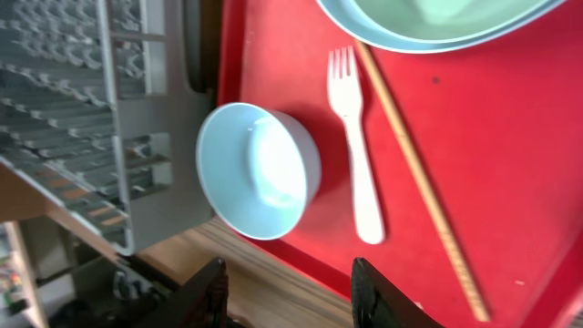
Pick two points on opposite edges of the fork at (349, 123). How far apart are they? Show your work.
Physical span ~ 15.8 cm
Endpoints: (336, 49), (371, 243)
Span in the image = sqrt((371 - 336)**2 + (243 - 49)**2) = 197 px
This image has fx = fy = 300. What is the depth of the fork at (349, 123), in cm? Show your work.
Depth = focal length * physical span / span in the image = 300 * 15.8 / 197 = 24.1 cm
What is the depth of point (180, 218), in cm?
33.6
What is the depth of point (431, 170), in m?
0.210
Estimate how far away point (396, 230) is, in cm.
23.6
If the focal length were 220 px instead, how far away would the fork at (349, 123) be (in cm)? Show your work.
Depth = focal length * physical span / span in the image = 220 * 15.8 / 197 = 17.6 cm
